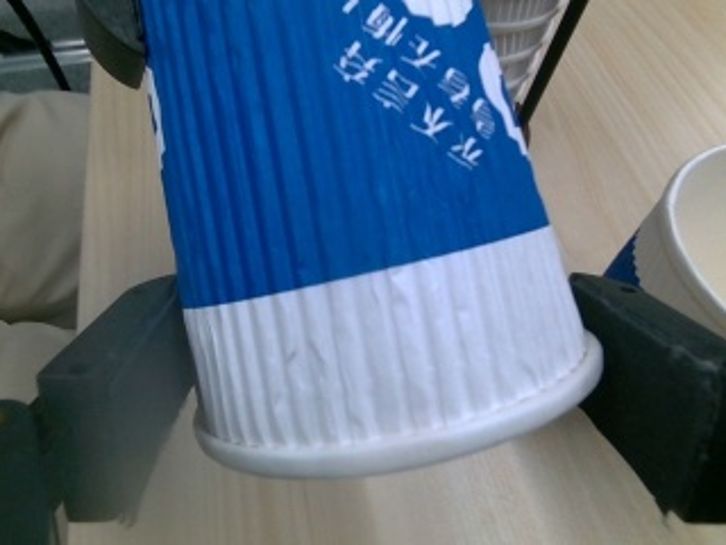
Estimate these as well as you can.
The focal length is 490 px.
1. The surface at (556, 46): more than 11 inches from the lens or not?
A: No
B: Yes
A
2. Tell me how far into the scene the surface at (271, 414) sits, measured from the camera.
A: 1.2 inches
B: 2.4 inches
B
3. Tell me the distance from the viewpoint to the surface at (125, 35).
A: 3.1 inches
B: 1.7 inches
A
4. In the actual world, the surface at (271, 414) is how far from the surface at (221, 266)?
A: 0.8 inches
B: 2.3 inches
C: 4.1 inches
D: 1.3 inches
A
